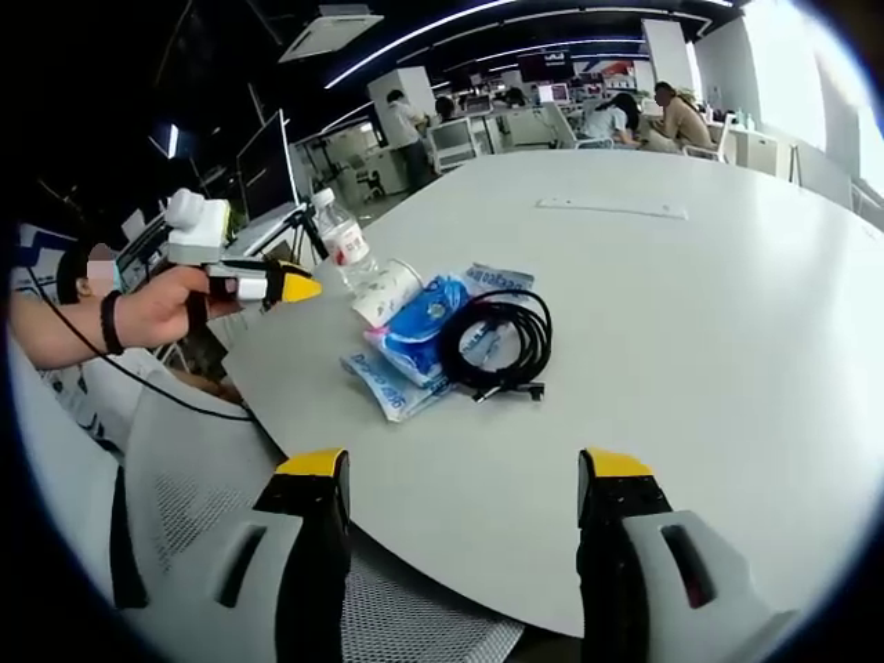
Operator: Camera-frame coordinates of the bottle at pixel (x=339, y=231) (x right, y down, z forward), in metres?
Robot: (-0.163, -0.128, 0.373)
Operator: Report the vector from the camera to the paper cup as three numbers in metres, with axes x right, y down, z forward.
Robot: (-0.086, -0.029, 0.331)
